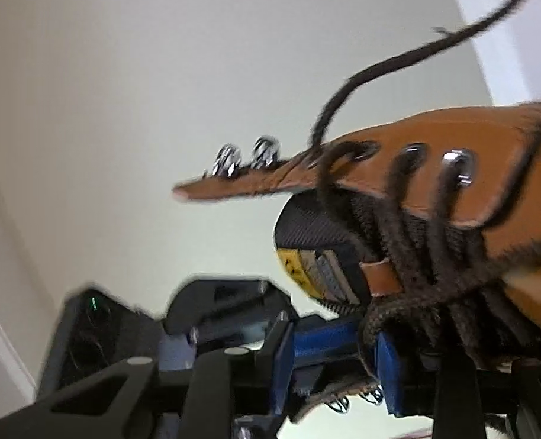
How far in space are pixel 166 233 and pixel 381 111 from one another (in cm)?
95.0

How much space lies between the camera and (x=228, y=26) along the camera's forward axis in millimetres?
1486

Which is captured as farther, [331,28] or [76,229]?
[76,229]

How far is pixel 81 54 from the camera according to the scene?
159.6cm

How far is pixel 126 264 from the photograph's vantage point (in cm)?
182.6

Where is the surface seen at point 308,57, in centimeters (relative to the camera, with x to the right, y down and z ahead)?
(12.1, -57.1, 147.5)

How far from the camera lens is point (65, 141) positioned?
5.632 ft

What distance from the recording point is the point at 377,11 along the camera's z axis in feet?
4.552

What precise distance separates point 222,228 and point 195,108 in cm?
46.5

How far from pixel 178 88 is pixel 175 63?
0.095 metres

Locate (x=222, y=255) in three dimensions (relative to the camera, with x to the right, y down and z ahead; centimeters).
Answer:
(-19.1, 14.0, 172.1)

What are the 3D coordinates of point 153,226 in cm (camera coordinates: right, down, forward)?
(-47.5, 2.7, 174.8)

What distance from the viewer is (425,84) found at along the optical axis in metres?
1.414

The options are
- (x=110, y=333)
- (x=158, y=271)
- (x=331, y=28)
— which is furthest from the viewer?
(x=158, y=271)

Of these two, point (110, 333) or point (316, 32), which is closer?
point (110, 333)

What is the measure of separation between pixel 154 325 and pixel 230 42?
1.401 metres

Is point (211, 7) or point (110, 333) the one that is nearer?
point (110, 333)

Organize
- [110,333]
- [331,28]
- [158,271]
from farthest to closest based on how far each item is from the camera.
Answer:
[158,271]
[331,28]
[110,333]

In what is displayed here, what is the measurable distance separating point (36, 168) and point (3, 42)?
0.612 metres

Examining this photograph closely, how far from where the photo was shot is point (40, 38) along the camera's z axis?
159.9 centimetres

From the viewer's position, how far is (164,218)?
5.665 ft

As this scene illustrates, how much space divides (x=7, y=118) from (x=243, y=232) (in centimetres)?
123.2

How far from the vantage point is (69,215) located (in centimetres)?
181.4
